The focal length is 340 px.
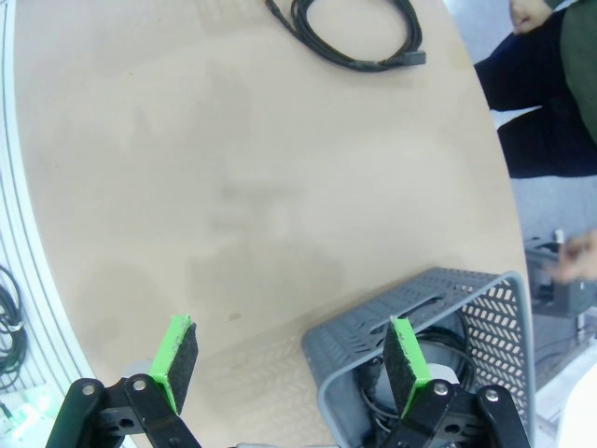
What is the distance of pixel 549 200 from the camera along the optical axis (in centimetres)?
145.6

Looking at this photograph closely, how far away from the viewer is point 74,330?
0.321 metres

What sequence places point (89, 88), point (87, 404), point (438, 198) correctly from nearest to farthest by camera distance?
point (87, 404) → point (89, 88) → point (438, 198)

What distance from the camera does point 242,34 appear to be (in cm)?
33.9

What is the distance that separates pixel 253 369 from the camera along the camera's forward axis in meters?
0.360

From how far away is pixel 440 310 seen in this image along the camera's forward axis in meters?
0.267

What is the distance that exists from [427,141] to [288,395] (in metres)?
0.348

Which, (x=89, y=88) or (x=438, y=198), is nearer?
(x=89, y=88)

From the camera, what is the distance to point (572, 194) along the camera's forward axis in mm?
1493

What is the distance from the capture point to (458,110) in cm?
39.1

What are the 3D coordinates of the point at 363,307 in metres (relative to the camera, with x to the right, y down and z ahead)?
(0.071, 0.084, 0.365)

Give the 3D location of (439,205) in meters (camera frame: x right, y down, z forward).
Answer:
(0.172, -0.032, 0.391)

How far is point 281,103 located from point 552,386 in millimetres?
2133

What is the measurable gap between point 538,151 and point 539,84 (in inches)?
6.21

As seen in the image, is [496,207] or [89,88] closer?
[89,88]

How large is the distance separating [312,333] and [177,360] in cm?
26.8

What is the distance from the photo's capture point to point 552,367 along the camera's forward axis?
1531 mm

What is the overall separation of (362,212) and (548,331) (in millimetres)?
1851

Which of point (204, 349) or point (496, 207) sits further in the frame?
point (496, 207)

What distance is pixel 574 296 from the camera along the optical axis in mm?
1061

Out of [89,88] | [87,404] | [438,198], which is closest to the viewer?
[87,404]

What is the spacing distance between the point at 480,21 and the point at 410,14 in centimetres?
150.6

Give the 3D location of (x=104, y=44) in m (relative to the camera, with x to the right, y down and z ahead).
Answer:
(-0.230, -0.221, 0.310)
